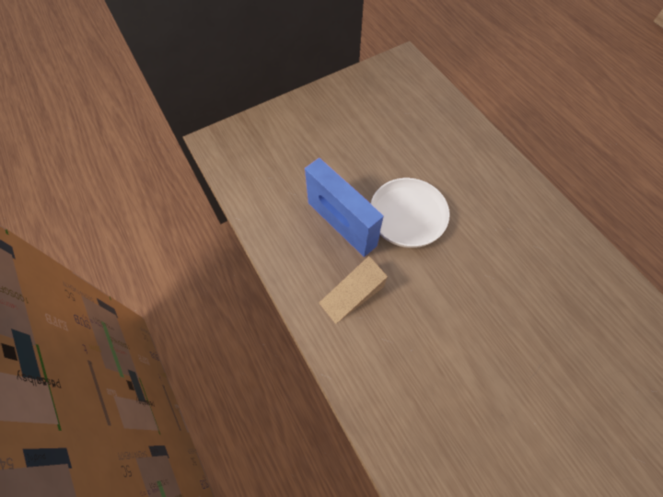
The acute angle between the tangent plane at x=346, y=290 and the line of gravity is 65 degrees.
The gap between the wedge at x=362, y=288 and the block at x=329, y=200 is 1.8 cm.
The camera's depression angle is 64 degrees.
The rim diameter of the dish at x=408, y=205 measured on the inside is 12.4 cm.
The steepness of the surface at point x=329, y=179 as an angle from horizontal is 0 degrees.
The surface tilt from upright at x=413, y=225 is 90 degrees.
